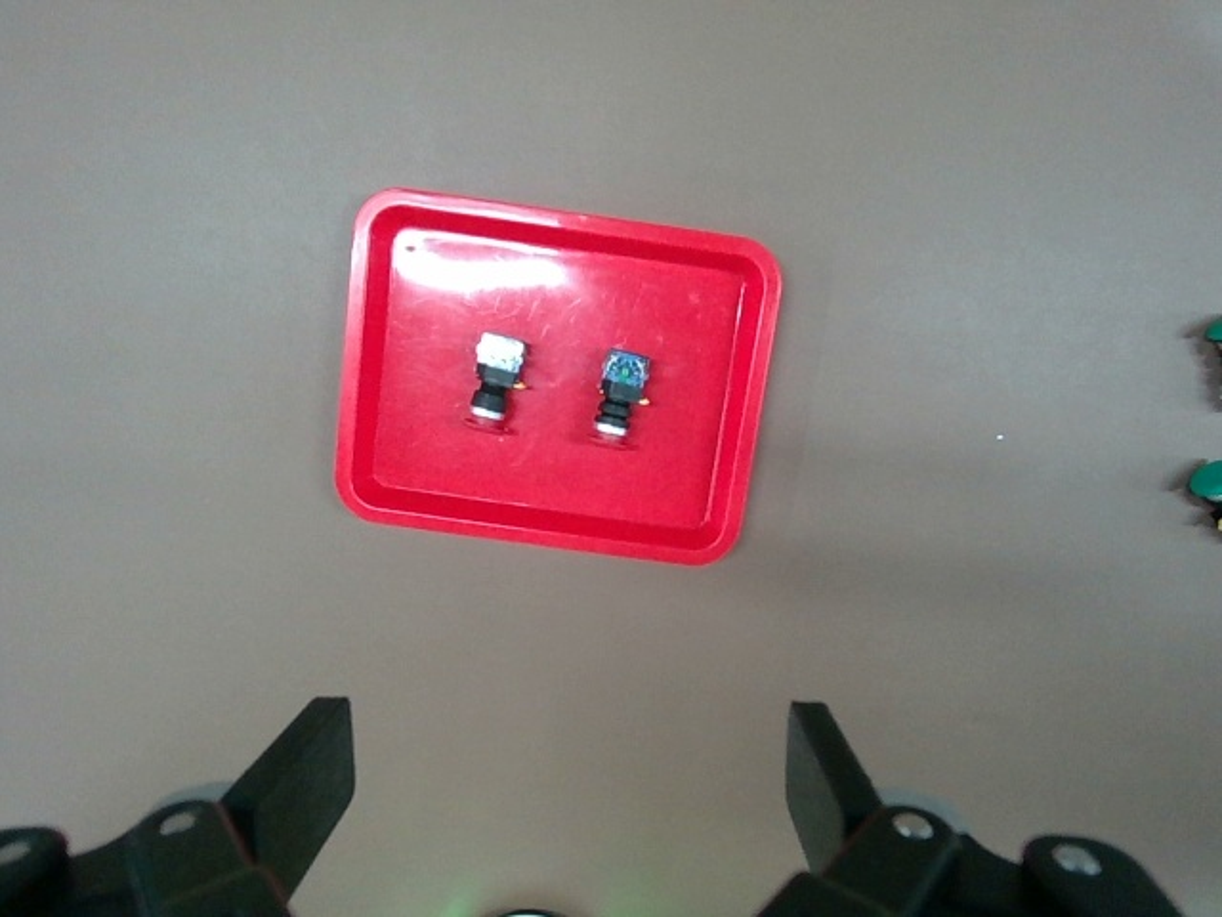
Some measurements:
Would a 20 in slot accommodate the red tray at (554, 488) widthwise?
yep
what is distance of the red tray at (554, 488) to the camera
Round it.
It's about 0.63 m away.
